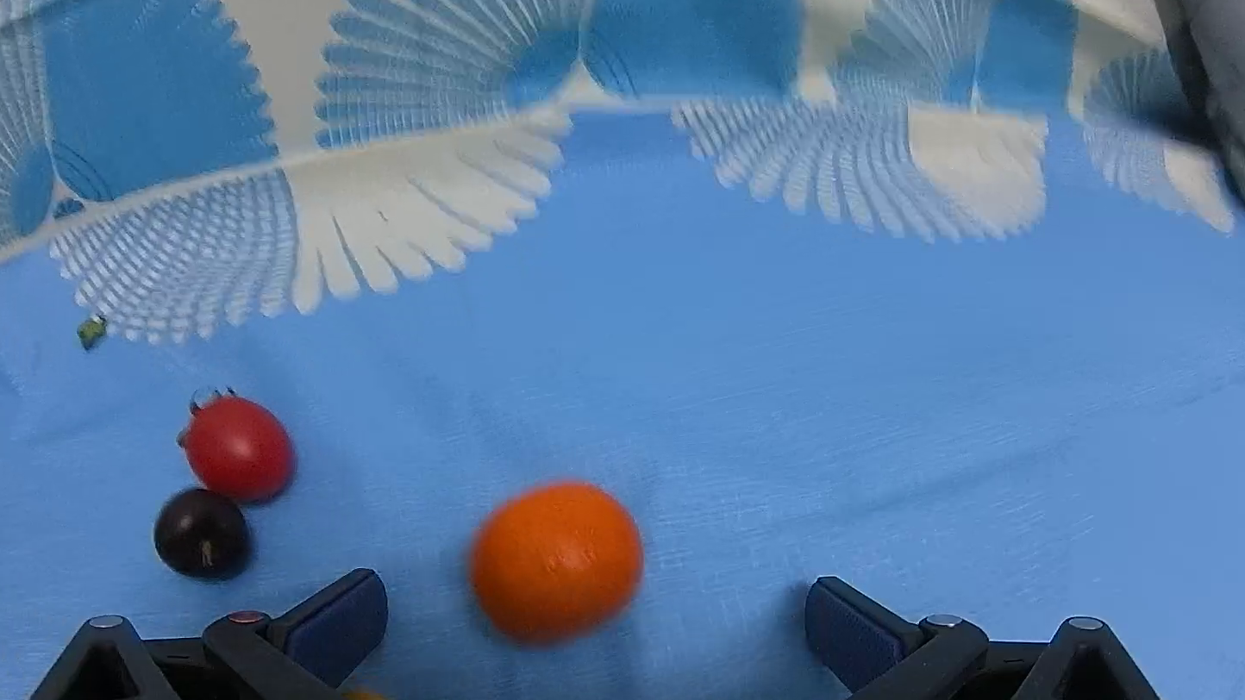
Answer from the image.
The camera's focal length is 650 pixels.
From this photo, how wide is the tangerine? I need it in inches. approximately 1.4 inches
Depth to the tangerine, please. I need it in inches. approximately 4.9 inches
